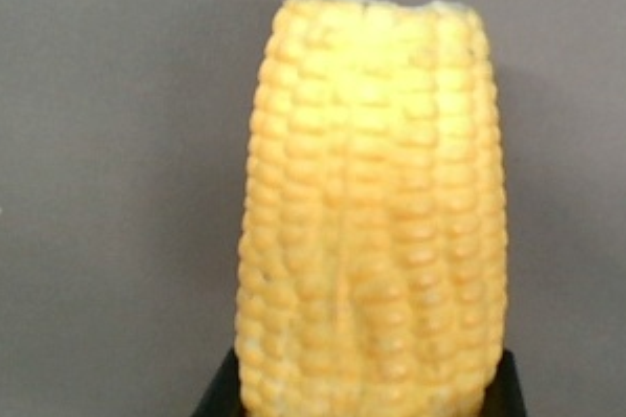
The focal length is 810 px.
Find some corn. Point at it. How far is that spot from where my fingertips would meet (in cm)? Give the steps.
Where the fingertips would meet: at (374, 397), depth ≈ 16.4 cm
Corn: at (373, 229), depth ≈ 12.8 cm
Forward = object depth − fingertip depth = 12.8 − 16.4 = -3.6 cm
Right of the fingertips ≈ 0.2 cm
Down from the fingertips ≈ -4.0 cm
Total distance = √(forward² + right² + down²) = √((-3.6)² + 0.2² + (-4.0)²) = 5.4 cm
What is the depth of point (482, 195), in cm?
13.6
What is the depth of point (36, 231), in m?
0.179
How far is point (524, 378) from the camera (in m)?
0.192
